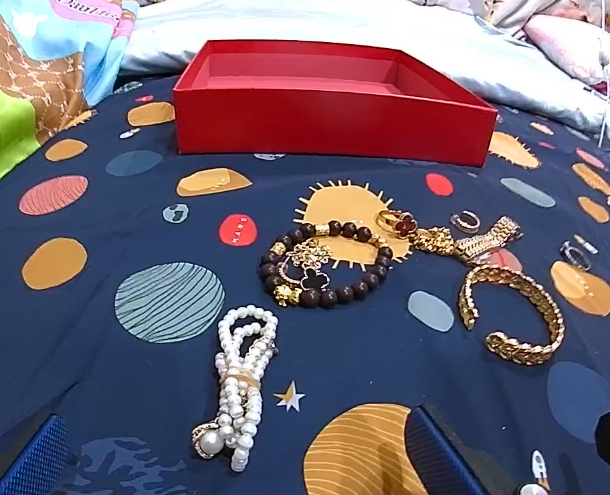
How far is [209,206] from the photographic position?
222 millimetres

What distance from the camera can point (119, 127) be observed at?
33.1 centimetres

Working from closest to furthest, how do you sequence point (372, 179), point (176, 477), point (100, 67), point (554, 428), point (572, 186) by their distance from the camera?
point (176, 477) < point (554, 428) < point (372, 179) < point (572, 186) < point (100, 67)

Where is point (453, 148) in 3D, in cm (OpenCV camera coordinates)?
(11.7, -7.8, 30.1)

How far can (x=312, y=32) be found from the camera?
0.597 m

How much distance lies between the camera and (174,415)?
0.125 meters

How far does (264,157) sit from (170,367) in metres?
0.182

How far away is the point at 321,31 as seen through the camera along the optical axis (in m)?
0.607

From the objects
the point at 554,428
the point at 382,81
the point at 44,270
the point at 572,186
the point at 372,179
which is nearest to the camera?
the point at 554,428

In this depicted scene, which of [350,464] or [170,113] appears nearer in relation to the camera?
[350,464]

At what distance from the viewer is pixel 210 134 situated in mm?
272

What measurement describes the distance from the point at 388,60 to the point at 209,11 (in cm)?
55.3

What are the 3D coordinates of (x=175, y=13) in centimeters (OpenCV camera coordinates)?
(-26.4, -53.7, 78.8)

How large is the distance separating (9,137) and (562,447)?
417 mm

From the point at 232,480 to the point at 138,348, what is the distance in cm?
6.5

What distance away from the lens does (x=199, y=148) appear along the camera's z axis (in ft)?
0.912

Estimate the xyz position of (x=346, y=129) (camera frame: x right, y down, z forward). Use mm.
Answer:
(31, -83, 282)

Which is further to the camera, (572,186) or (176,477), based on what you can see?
(572,186)

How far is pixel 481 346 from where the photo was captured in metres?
0.167

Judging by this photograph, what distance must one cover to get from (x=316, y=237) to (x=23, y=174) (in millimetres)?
227

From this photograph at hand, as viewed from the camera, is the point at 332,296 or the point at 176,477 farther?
the point at 332,296

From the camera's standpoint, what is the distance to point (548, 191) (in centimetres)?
30.3

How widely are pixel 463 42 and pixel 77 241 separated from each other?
0.977m
